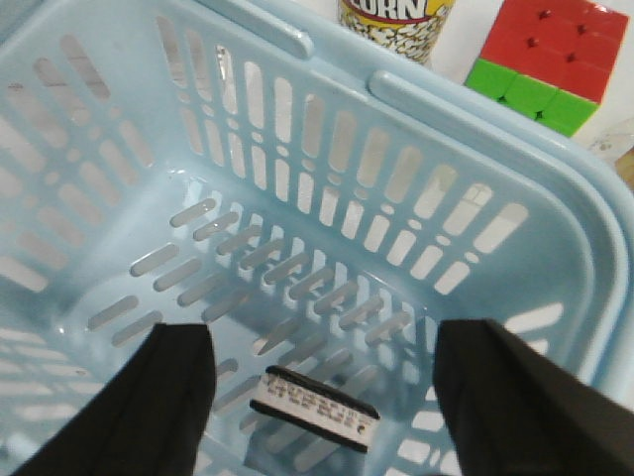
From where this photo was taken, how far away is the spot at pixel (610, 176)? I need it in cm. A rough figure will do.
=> 20 centimetres.
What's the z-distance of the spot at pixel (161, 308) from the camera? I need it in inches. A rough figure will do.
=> 14 inches.
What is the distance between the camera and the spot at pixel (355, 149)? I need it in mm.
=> 263 millimetres.
